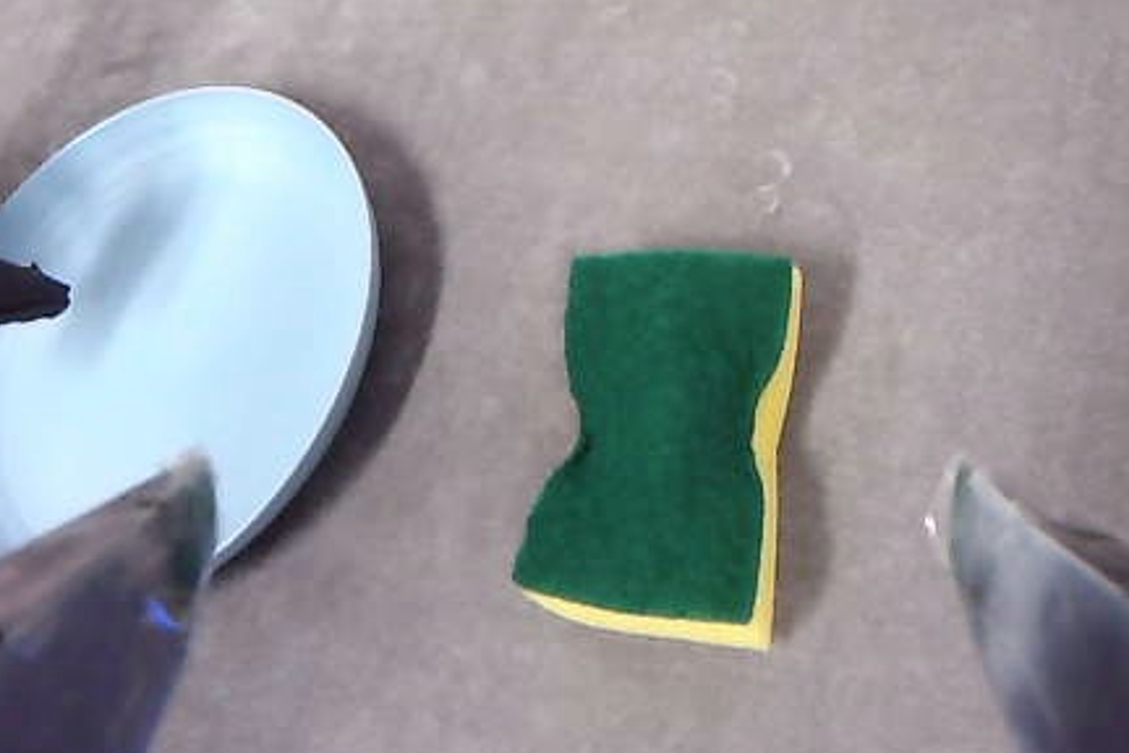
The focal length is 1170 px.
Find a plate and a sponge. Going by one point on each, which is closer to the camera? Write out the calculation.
Plate: pixel (202, 220), depth ≈ 45.6 cm
Sponge: pixel (654, 526), depth ≈ 30.3 cm
Depths: 30.3 < 45.6
Closer to the camera: sponge
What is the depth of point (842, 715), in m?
0.299
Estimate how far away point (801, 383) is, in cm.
34.1
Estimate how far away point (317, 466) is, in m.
0.395
